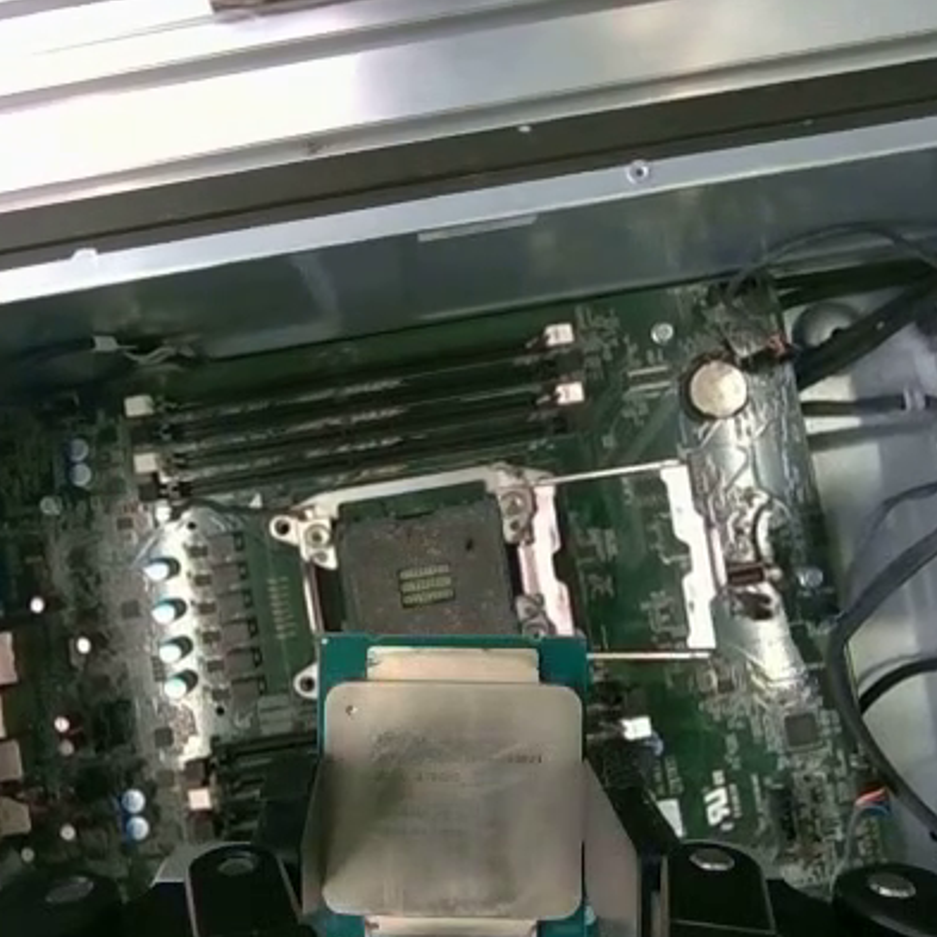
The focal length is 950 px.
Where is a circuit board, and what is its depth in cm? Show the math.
Position in the image: (590, 466)
Endpoints: (17, 665), (828, 579)
Span in pixels = √((828 − 17)² + (665 − 579)²) = 816 px
Real span ≈ 28.3 cm
Distance from the camera = focal length × real span / span in pixels = 950 × 28.3 / 816 = 32.9 cm
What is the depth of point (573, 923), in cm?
15.5
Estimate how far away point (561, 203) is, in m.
0.20
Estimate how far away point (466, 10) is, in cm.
37.6
